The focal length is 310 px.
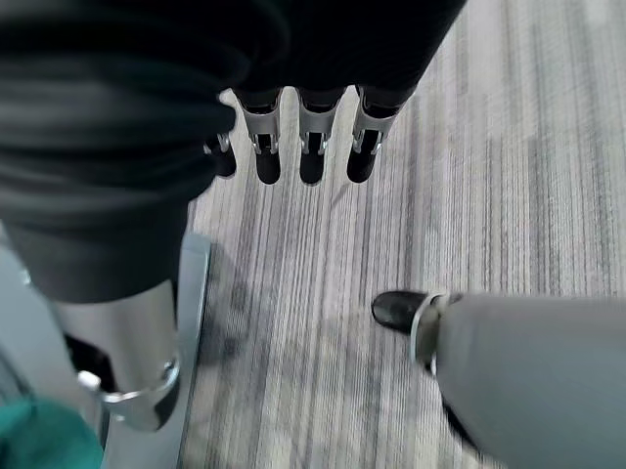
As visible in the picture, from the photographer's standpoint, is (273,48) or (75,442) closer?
(273,48)

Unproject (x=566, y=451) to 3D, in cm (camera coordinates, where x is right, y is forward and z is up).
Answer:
(9.2, 10.4, -7.0)

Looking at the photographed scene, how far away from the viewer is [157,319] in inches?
2.52

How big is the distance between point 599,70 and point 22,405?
83.2 centimetres

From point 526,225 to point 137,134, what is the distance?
0.552 metres

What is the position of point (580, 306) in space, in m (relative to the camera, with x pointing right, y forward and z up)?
(0.110, 0.120, -0.022)

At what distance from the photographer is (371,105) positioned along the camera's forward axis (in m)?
0.114

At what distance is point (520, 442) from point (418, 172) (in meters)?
0.442

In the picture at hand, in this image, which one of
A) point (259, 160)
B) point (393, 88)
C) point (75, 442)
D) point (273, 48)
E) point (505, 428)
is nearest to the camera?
point (273, 48)

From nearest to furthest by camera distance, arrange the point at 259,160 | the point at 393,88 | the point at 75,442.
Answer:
the point at 393,88, the point at 259,160, the point at 75,442

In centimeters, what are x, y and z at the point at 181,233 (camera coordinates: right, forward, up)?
(-2.4, 6.4, 0.3)

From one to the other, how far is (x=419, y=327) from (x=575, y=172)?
0.426 metres

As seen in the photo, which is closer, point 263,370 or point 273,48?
point 273,48

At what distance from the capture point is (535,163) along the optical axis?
47.0cm

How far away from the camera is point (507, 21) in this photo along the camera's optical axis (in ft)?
1.668

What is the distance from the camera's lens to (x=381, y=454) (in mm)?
436

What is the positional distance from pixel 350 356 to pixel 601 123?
515mm

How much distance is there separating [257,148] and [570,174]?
52.0cm

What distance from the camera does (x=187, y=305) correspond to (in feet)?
1.587

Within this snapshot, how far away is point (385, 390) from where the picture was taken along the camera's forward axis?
0.452 meters

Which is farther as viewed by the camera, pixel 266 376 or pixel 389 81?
pixel 266 376

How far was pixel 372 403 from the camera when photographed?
1.476 ft

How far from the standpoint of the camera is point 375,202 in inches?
19.74
